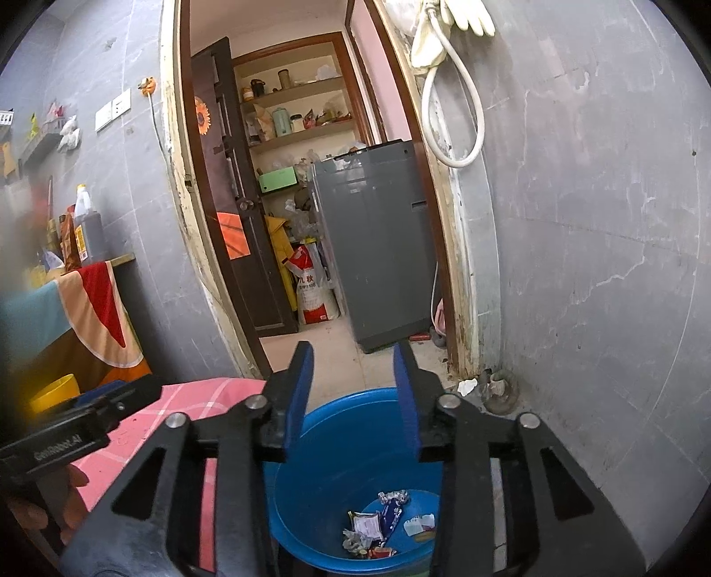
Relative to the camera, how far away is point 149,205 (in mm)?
596

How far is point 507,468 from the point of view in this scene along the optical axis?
0.060 metres

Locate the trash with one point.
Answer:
(382, 524)

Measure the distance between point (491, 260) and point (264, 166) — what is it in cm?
165.1

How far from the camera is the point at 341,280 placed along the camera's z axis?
42.61 inches

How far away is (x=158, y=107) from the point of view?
519 mm

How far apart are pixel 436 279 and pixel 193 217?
0.934 metres

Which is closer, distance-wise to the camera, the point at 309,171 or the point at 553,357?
the point at 553,357

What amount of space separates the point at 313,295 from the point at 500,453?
158.1 centimetres

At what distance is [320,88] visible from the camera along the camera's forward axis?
1643 mm

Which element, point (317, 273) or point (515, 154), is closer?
point (515, 154)

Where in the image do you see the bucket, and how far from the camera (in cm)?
[347, 457], 37.1 cm

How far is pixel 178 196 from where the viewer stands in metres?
0.611

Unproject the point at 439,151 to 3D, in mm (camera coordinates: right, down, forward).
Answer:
(196, -289, 532)

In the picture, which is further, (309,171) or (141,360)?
(309,171)

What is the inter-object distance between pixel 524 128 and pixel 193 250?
86.7 cm

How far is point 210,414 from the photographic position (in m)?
0.256

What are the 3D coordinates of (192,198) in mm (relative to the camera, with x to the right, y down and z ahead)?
(-431, -229, 632)

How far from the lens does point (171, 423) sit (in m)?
0.063
